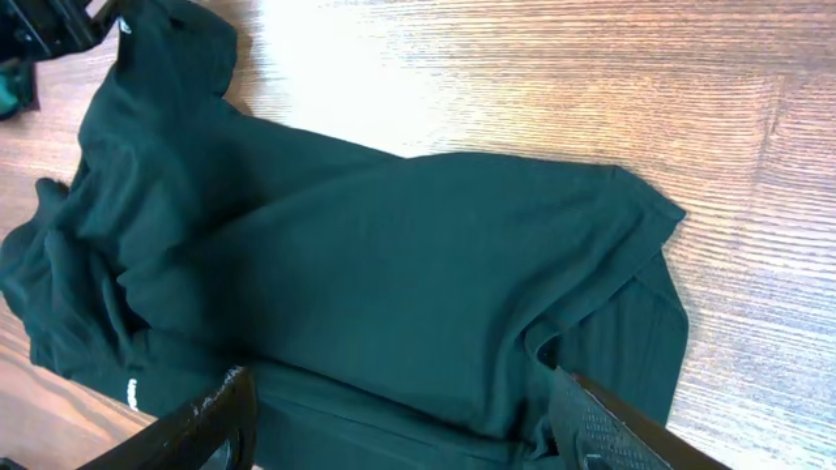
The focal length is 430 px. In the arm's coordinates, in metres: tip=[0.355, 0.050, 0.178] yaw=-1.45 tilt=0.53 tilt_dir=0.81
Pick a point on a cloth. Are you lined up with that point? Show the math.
Cloth: pixel (391, 261)
Going straight down, the gripper lands at: (516, 281)
Offset right in the picture ≈ -0.087 m
Offset up in the picture ≈ 0.010 m
Picture right, in the arm's axes = (cos(yaw), sin(yaw)) = (cos(-1.45), sin(-1.45)) = (0.121, -0.993)
Picture up, in the arm's axes = (-sin(yaw), cos(yaw)) = (0.993, 0.121)
Move = offset right · picture right + offset up · picture up = -0.087 · (0.121, -0.993) + 0.010 · (0.993, 0.121) = (-0.001, 0.088) m
New position = tip + move = (0.355, 0.050) + (-0.001, 0.088) = (0.354, 0.138) m
Length of the move = √((-0.001)² + 0.088²) = 0.088 m
Lined up (within 0.02 m)? 0.088 ≥ 0.02, so no
